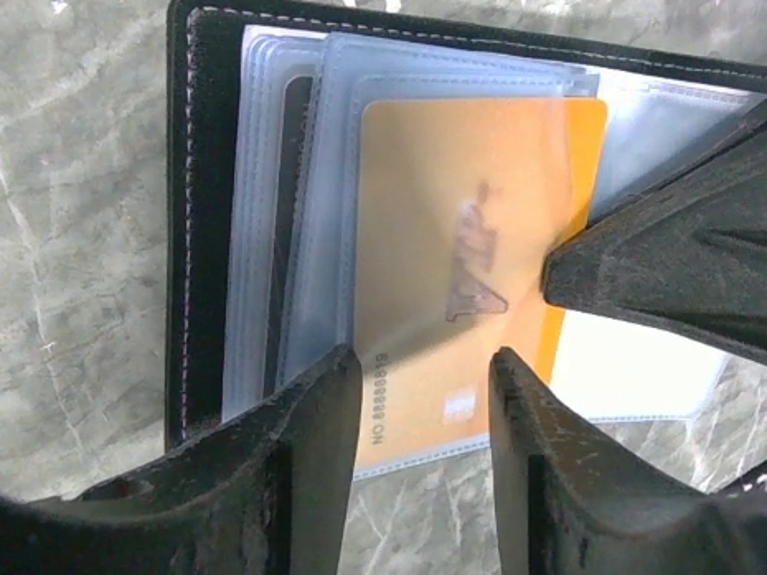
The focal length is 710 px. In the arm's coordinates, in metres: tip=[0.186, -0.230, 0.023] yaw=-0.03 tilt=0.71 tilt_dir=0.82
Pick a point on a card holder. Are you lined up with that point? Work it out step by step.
Card holder: pixel (210, 14)
Going straight down, the gripper lands at: (400, 339)
Offset right in the picture ≈ -0.031 m
Offset up in the picture ≈ 0.067 m
Picture right, in the arm's axes = (cos(yaw), sin(yaw)) = (cos(-0.03), sin(-0.03)) = (1.000, -0.030)
Picture up, in the arm's axes = (-sin(yaw), cos(yaw)) = (0.030, 1.000)
Move = offset right * picture right + offset up * picture up = -0.031 * (1.000, -0.030) + 0.067 * (0.030, 1.000) = (-0.029, 0.068) m
Target = tip + move = (0.186, -0.230) + (-0.029, 0.068) = (0.157, -0.162) m
Length of the move = sqrt((-0.029)^2 + 0.068^2) = 0.074 m
Lined up (within 0.02 m)? 0.074 >= 0.02, so no
